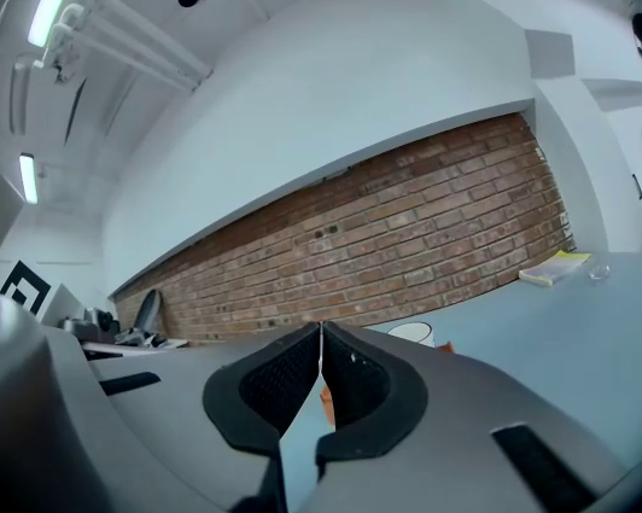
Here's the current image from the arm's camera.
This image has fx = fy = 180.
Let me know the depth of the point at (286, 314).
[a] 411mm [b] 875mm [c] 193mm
b
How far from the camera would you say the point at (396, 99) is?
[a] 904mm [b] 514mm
b
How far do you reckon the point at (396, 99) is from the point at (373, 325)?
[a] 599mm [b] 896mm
b
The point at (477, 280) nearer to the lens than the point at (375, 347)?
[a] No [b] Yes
a
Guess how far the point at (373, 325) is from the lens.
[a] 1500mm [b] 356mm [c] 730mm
c
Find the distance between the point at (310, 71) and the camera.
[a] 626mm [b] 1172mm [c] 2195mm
a
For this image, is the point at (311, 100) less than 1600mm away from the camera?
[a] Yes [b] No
a
